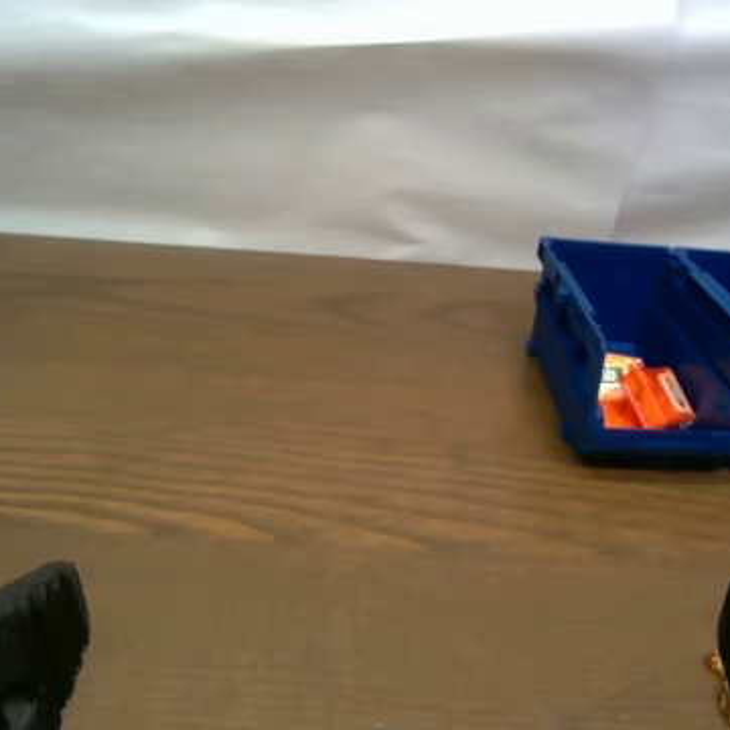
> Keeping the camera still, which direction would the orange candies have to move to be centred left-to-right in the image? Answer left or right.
Left
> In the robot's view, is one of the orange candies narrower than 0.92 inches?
No
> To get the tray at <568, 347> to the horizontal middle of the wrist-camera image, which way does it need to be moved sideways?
Left
